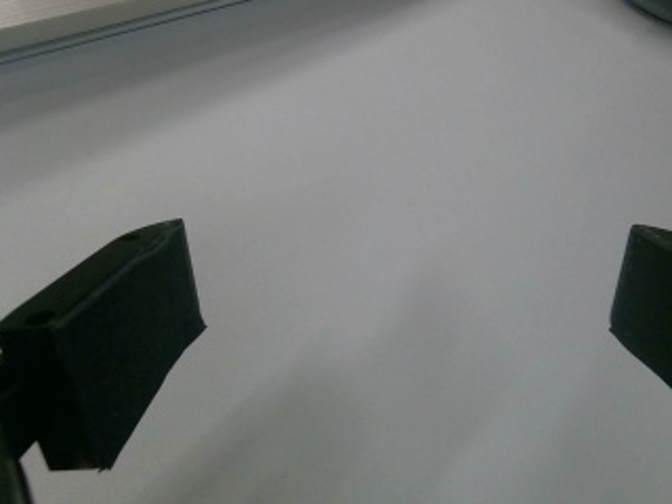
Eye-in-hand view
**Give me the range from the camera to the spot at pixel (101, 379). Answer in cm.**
7.1 cm

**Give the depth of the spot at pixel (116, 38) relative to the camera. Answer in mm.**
234 mm

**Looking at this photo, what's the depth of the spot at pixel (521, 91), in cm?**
25.3 cm

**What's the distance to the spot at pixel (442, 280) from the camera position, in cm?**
16.9 cm

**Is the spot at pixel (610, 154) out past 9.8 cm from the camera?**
Yep

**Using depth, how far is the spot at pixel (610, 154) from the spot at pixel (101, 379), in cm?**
24.9 cm

